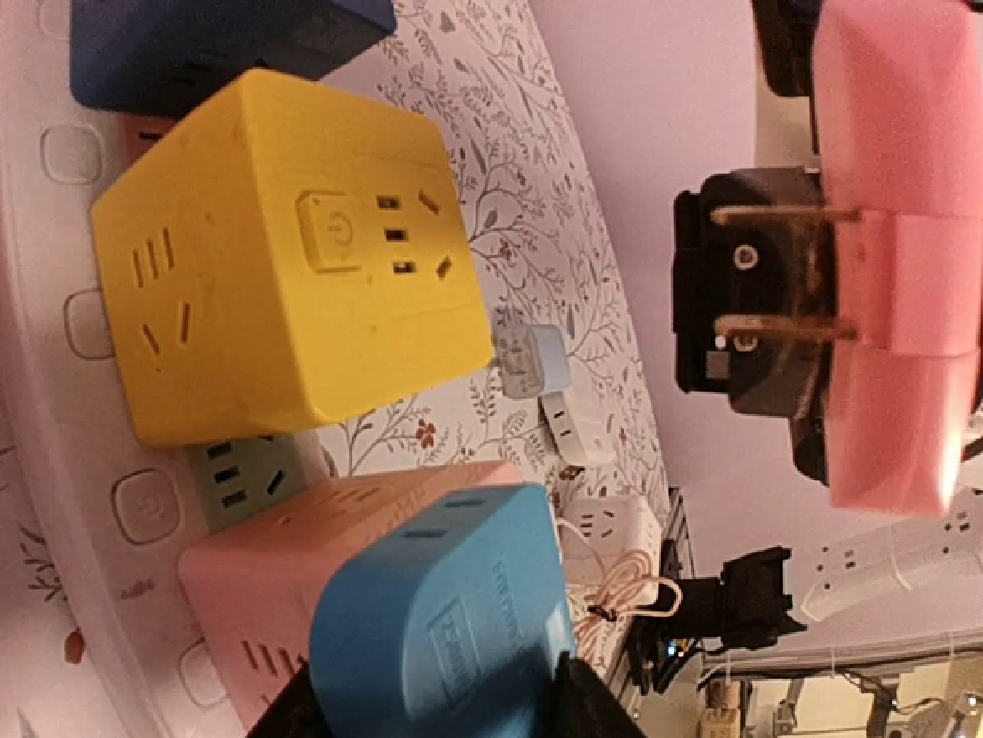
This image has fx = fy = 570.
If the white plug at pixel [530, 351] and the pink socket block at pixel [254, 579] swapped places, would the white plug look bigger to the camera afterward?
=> yes
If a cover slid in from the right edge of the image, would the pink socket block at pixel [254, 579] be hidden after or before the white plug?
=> after
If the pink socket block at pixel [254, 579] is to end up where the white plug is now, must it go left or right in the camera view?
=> right
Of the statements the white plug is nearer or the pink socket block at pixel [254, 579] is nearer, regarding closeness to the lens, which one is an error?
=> the white plug is nearer
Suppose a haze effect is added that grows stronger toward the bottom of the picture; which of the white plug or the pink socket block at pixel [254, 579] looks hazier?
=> the pink socket block
